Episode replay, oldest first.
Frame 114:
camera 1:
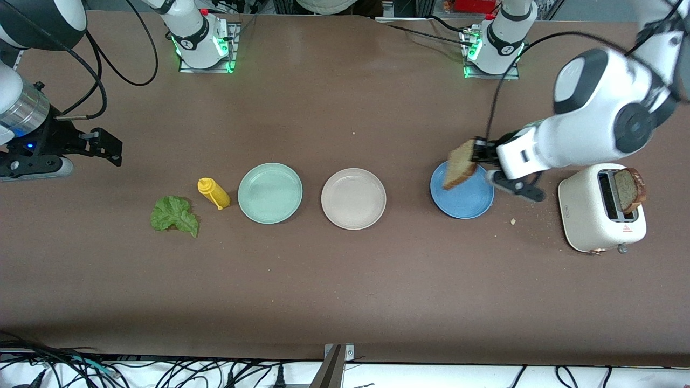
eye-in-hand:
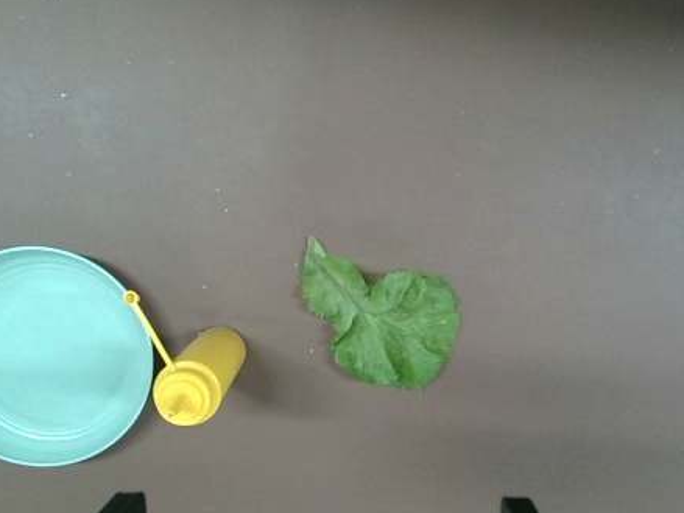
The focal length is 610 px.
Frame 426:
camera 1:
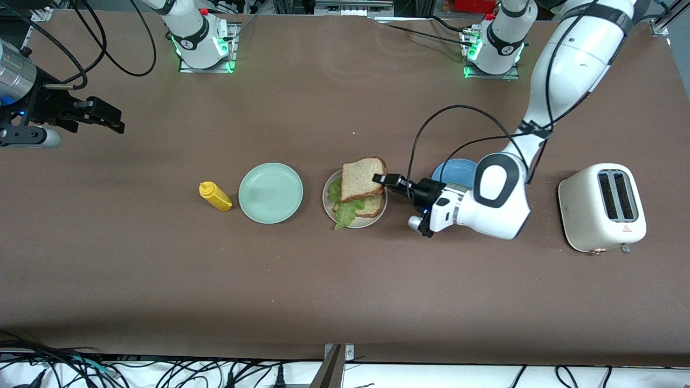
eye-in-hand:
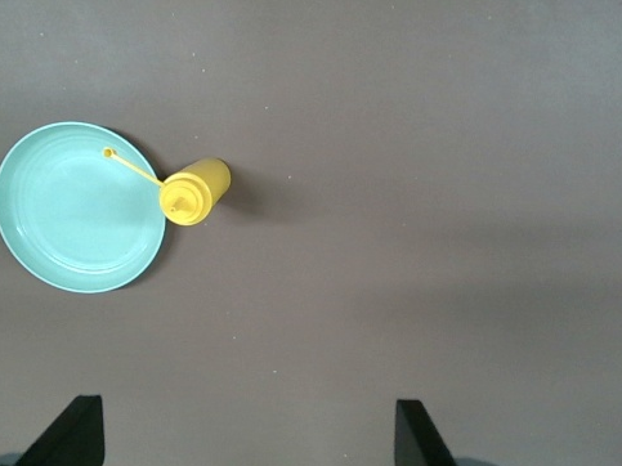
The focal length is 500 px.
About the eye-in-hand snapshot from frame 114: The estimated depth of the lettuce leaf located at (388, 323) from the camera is 55.9 centimetres.
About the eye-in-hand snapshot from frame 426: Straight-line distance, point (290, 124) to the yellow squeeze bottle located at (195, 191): 17.6 centimetres.
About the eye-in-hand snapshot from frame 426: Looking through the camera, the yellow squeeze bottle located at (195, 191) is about 42.3 centimetres away.
